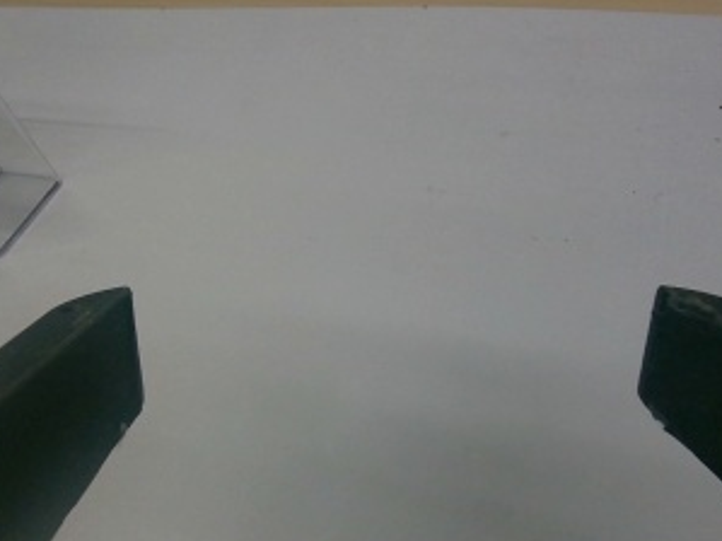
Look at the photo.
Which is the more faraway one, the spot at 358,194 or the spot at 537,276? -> spot at 358,194
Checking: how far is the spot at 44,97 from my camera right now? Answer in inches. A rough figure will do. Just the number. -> 13
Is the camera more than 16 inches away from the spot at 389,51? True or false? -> False.
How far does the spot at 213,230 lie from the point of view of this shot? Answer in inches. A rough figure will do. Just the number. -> 10
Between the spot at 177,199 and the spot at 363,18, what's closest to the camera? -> spot at 177,199
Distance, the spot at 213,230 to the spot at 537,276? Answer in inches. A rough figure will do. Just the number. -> 6
